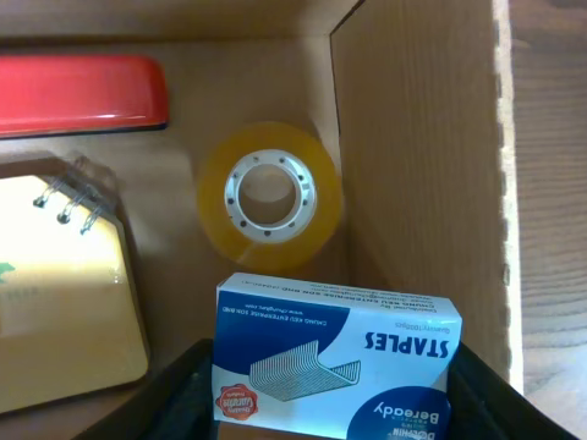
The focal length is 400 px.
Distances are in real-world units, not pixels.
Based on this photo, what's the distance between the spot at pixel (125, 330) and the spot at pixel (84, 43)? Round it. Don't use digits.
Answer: ten centimetres
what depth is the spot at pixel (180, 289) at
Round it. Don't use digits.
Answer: sixteen centimetres
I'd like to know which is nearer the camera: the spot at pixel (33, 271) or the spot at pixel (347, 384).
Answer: the spot at pixel (347, 384)
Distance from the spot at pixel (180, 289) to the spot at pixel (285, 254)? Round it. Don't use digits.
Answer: five centimetres
